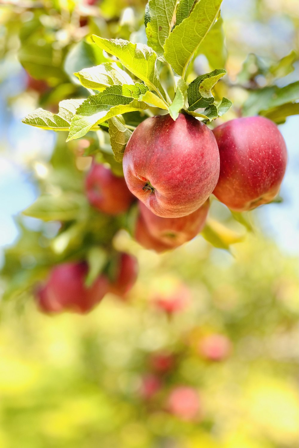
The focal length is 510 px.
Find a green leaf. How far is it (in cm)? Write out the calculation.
Position in the image: (106, 107)
Endpoints: (69, 127), (146, 87)
Size in pixels = sqrt((146 - 69)**2 + (127 - 87)**2) = 87 px
Actual size ~ 5.4 cm
Depth = focal length * actual size / size in pixels = 510 * 5.4 / 87 = 31.7 cm
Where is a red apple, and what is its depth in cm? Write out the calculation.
Position in the image: (172, 164)
Endpoints: (169, 115), (173, 217)
Size in pixels = sqrt((173 - 169)**2 + (217 - 115)**2) = 102 px
Actual size ~ 6.6 cm
Depth = focal length * actual size / size in pixels = 510 * 6.6 / 102 = 33.0 cm
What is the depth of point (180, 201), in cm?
33.1
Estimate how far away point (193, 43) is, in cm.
33.1
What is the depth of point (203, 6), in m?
0.314
